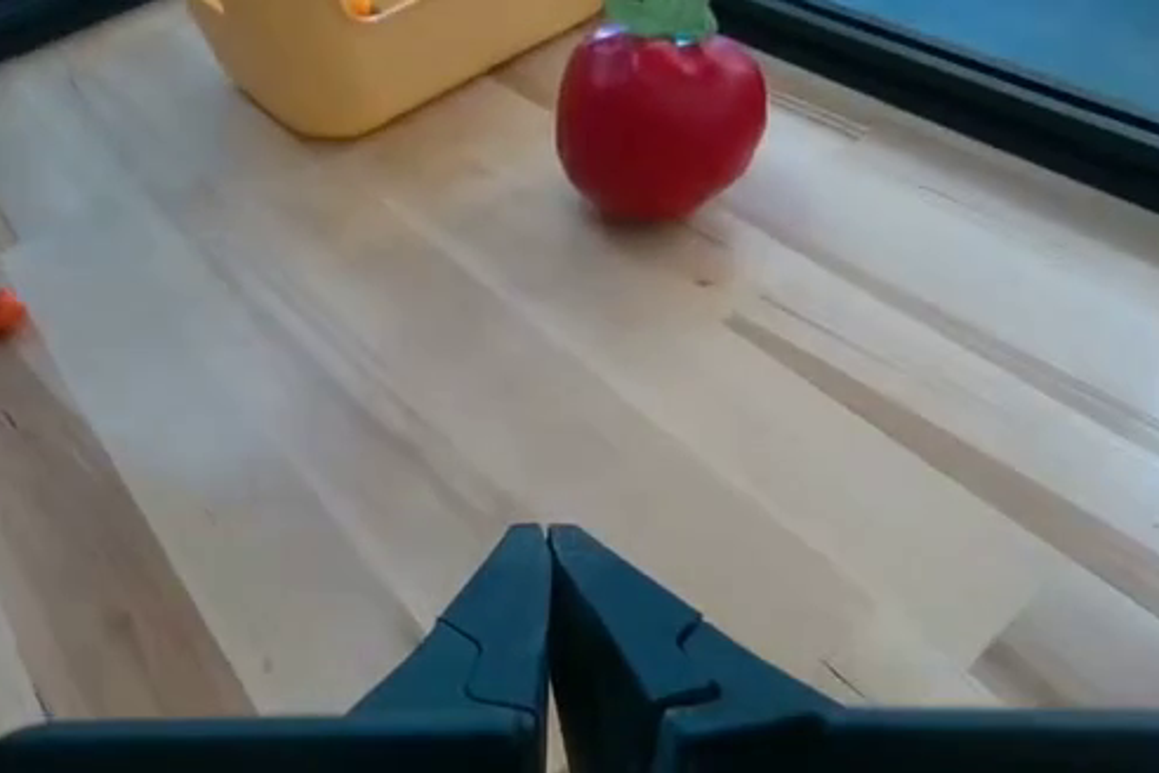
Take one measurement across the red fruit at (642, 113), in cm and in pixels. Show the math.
Real size ~ 6.7 cm
Edges: (557, 113), (766, 113)
Apparent size = 766 - 557 = 209 px
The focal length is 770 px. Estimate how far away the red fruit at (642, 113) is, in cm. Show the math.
Depth = focal length * real size / apparent size = 770 * 6.7 / 209 = 24.7 cm
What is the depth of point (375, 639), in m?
0.195
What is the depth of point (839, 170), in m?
0.286
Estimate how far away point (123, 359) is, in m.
0.266
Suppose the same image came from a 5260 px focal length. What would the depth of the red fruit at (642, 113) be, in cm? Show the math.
Depth = focal length * real size / apparent size = 5260 * 6.7 / 209 = 168.6 cm
